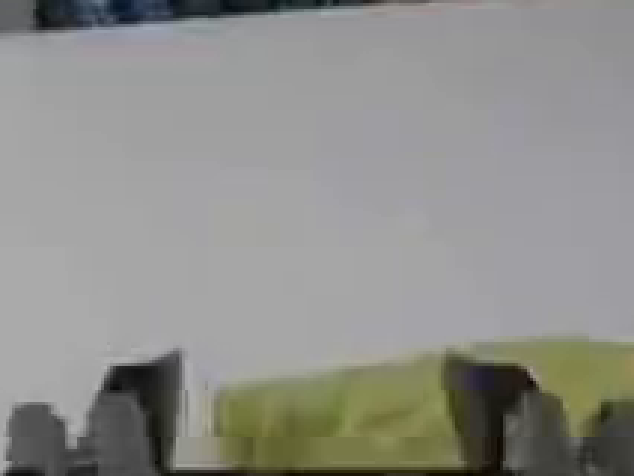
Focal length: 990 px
By my estimate, the surface at (206, 168) is 440 millimetres from the camera.
The surface at (370, 441) is at a depth of 298 millimetres.
Of the surface at (191, 16) and the surface at (629, 60), nearest the camera position is the surface at (629, 60).
The camera sees the surface at (209, 200) at a depth of 418 millimetres.
The 3D distance between the surface at (570, 93) and the surface at (191, 16) comes to 894 millimetres.
The vector from the surface at (209, 200) to the surface at (206, 168) has a length of 28 millimetres.
Seen from the camera, the surface at (168, 141) lies at a depth of 462 millimetres.
The surface at (570, 93) sits 520 millimetres from the camera.
